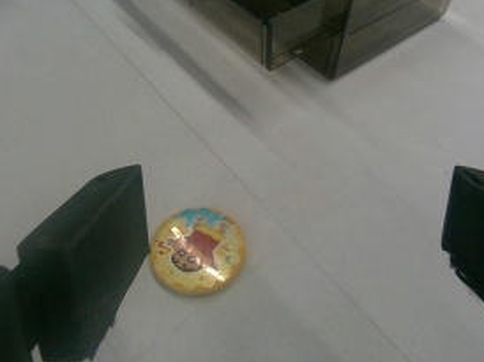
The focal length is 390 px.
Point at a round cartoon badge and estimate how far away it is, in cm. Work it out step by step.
Position in the image: (196, 256)
Edges: (197, 209), (197, 294)
Span in pixels = 294 - 209 = 85 px
Real span ≈ 4.1 cm
Depth = focal length × real span / span in pixels = 390 × 4.1 / 85 = 18.8 cm
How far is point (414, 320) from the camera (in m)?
0.169
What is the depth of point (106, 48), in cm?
27.2
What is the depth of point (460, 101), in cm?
25.4
